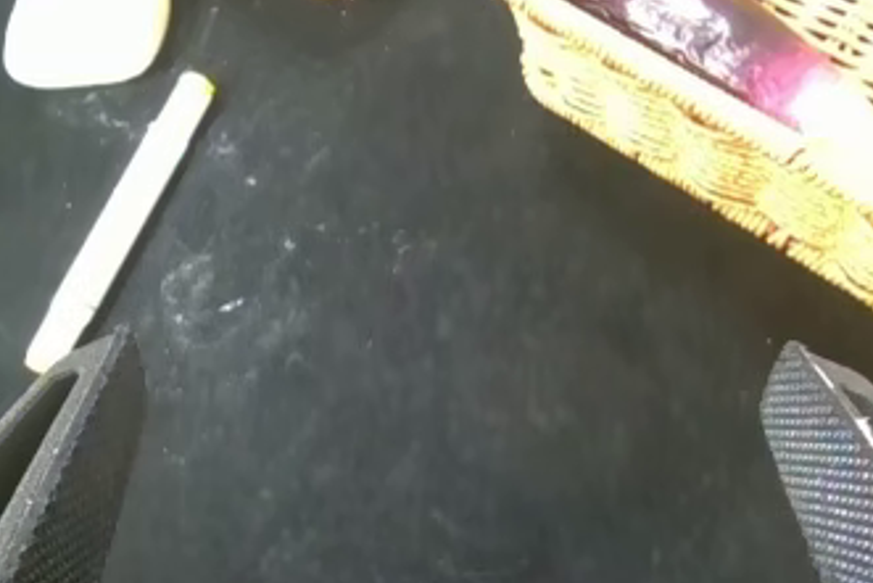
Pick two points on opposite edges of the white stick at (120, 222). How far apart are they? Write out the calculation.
Real size ≈ 15.5 cm
Opposite edges: (38, 370), (202, 78)
Size in the image = √((202 - 38)² + (370 - 78)²) = 335 px
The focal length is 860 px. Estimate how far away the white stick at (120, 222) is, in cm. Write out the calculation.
Depth = focal length · real size / size in the image = 860 · 15.5 / 335 = 39.8 cm
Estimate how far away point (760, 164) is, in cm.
25.0
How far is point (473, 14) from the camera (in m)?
0.359
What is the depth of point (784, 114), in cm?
25.4
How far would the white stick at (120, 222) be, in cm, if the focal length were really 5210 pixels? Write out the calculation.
Depth = focal length · real size / size in the image = 5210 · 15.5 / 335 = 241.1 cm
